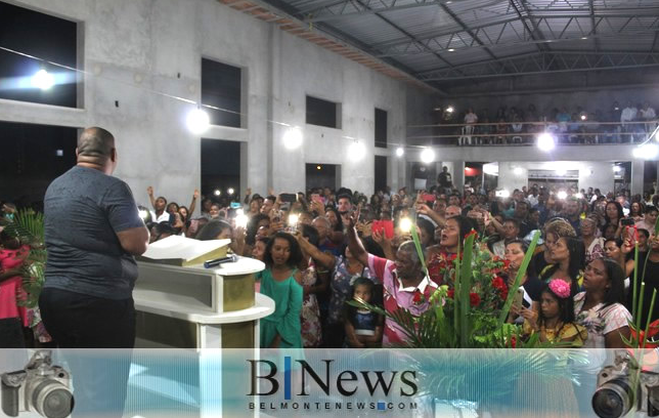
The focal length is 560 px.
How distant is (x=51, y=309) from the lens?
234cm

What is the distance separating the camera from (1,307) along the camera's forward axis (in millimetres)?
3979

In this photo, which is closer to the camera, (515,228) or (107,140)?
(107,140)

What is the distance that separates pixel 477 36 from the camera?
50.1ft

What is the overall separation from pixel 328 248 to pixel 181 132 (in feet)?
17.1

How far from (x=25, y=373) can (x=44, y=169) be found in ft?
29.5

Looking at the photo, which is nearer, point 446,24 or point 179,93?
point 179,93

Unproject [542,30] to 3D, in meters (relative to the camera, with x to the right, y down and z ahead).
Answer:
(5.93, -4.96, 15.59)

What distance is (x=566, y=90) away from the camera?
21156 millimetres

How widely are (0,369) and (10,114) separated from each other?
4502 mm

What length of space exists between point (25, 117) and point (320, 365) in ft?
21.6

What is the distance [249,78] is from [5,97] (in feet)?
15.6

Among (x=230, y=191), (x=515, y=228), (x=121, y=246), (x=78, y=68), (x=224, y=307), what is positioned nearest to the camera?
(x=121, y=246)

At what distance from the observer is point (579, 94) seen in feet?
69.3

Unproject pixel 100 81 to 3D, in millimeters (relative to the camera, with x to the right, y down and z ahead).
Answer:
(-3430, -1910, 8428)

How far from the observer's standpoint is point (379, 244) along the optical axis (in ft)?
16.5

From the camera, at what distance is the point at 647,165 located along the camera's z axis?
21.2 meters

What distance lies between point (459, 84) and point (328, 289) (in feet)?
63.8

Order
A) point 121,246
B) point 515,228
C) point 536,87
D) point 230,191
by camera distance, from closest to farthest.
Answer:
point 121,246 < point 515,228 < point 230,191 < point 536,87

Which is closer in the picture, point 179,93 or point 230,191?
point 179,93

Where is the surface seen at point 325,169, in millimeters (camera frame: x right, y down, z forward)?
(-108, -1185, 16891)

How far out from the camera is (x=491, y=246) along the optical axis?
554 cm

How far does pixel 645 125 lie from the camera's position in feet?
56.0
